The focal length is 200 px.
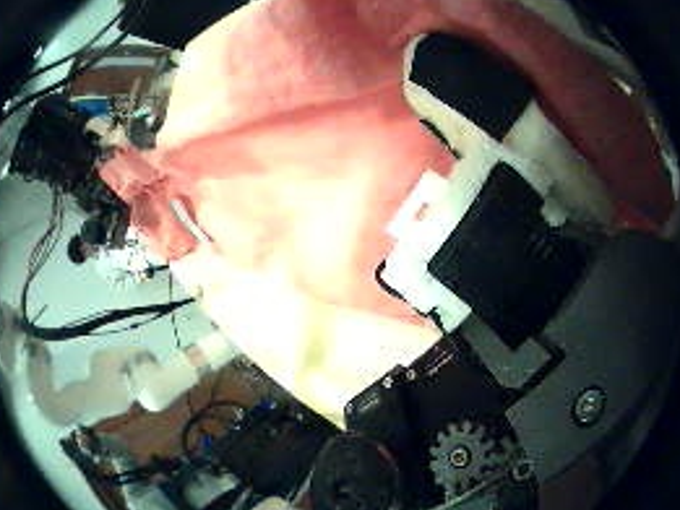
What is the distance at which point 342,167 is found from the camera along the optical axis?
0.568 feet

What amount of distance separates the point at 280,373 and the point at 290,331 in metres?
0.145

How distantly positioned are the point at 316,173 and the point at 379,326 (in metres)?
0.181

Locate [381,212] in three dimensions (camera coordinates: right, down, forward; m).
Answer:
(0.036, -0.037, 0.168)

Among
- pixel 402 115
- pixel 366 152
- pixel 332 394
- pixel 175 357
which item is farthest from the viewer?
pixel 175 357

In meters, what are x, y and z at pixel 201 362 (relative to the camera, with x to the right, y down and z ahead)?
(-0.330, 0.261, 0.367)

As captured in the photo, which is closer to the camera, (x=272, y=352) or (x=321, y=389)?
(x=321, y=389)

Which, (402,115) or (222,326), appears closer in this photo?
(402,115)

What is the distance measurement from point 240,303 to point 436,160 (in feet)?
1.263

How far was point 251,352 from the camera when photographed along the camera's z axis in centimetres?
39.4

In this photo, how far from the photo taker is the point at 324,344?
269 mm

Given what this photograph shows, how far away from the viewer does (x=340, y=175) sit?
0.176m

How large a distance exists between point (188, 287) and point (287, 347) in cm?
41.5

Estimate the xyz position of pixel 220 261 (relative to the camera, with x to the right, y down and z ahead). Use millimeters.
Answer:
(-238, 13, 351)

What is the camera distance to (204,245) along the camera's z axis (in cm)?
37.1

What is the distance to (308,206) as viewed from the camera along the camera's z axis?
200mm

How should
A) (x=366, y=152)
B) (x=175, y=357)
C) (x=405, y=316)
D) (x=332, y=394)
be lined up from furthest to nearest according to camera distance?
(x=175, y=357)
(x=332, y=394)
(x=405, y=316)
(x=366, y=152)

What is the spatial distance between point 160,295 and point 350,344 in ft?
8.208

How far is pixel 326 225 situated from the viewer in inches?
7.70

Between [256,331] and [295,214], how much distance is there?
268 millimetres

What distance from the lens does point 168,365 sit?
0.311 metres

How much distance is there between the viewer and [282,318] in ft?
0.982

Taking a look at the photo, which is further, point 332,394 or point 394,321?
point 332,394
